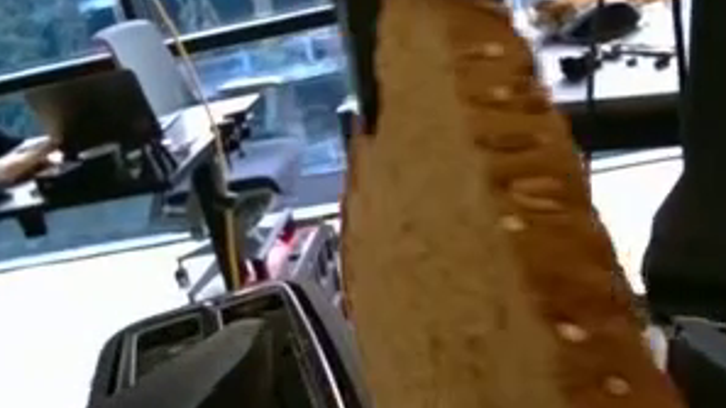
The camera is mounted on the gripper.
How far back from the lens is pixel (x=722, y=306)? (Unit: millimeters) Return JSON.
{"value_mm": 441}
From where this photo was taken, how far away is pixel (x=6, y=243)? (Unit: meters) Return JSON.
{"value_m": 3.482}
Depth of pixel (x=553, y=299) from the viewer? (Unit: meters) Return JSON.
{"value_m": 0.085}
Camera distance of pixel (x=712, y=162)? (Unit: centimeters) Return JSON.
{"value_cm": 43.9}
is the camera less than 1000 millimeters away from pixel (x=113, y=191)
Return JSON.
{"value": false}
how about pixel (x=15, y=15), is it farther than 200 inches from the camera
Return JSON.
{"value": false}
